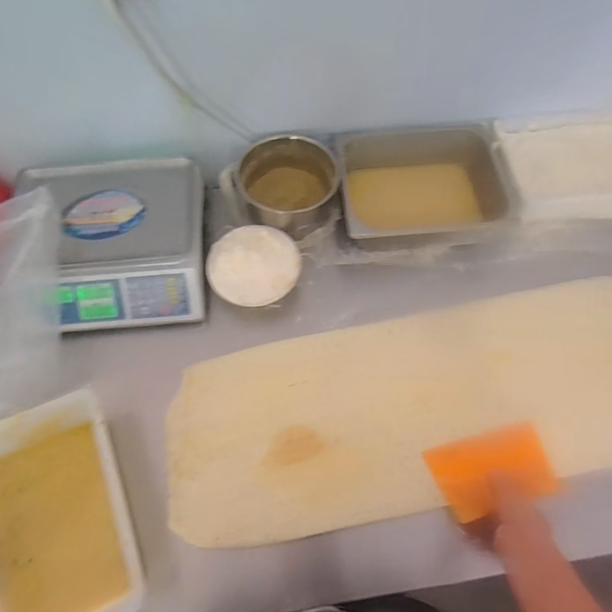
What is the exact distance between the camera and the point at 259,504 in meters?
0.67

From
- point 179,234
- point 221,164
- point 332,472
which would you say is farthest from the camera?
point 221,164

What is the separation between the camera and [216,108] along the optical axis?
828 millimetres

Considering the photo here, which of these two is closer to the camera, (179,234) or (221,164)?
(179,234)

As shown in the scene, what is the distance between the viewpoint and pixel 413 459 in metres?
0.70

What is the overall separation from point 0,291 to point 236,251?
398 millimetres

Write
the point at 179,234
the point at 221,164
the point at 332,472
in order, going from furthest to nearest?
the point at 221,164
the point at 179,234
the point at 332,472

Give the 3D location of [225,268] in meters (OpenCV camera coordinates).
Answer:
(-0.152, -0.070, 0.797)

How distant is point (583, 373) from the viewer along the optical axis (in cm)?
76.7

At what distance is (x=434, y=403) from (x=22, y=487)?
675 millimetres

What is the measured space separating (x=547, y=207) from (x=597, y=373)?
378mm

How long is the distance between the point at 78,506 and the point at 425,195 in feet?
2.98

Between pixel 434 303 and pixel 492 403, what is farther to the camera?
pixel 434 303

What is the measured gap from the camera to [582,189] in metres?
0.92

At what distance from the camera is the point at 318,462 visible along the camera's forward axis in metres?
0.70

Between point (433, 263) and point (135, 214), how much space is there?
0.60 metres

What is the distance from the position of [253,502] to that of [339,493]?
0.458 ft

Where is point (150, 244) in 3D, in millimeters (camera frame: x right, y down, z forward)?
(-290, -115, 790)

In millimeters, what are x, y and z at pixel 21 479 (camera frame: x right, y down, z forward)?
(-447, 272, 667)

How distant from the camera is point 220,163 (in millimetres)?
912

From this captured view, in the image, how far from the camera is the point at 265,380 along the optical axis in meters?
0.76

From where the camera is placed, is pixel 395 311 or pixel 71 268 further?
pixel 395 311

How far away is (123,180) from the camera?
0.81 meters
